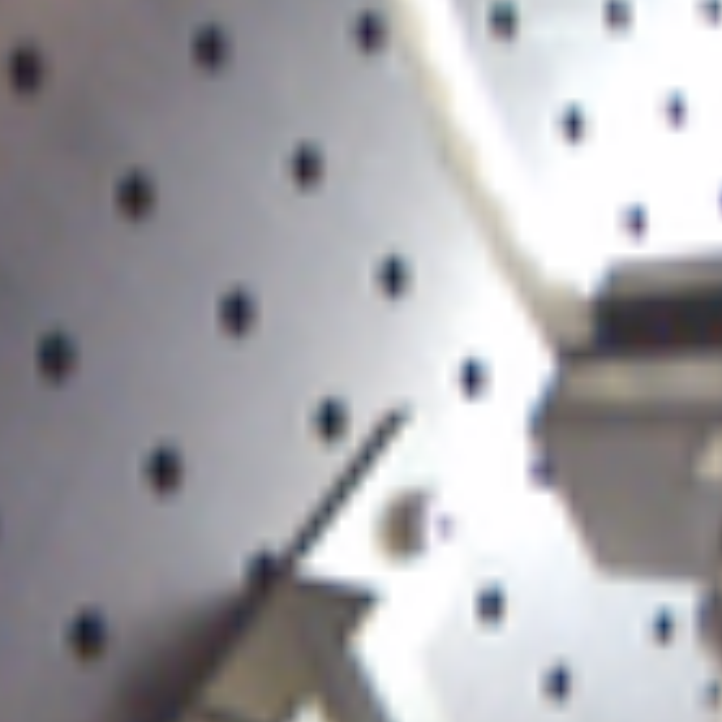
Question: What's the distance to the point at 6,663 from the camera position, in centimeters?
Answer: It's roughly 21 centimeters from the lens.

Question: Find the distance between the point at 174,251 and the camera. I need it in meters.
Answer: Around 0.23 meters.

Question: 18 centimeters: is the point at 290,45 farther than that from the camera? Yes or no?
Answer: Yes.

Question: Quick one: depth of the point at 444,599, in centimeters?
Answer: It's roughly 26 centimeters from the lens.

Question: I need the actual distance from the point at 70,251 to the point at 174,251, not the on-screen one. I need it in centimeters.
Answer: My estimate is 2 centimeters.

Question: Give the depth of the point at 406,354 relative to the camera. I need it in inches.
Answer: Estimated at 10 inches.

